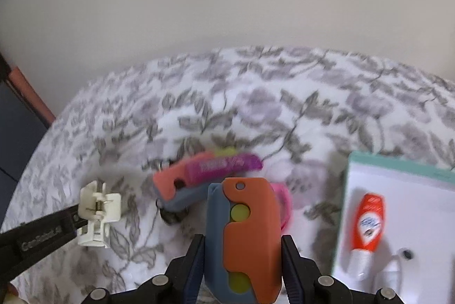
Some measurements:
Width of the blue-and-orange toy @ [243, 229] greater than 0.03 m? yep
Along the viewing direction, how far away is the floral blanket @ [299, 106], in m? Number only. 0.262
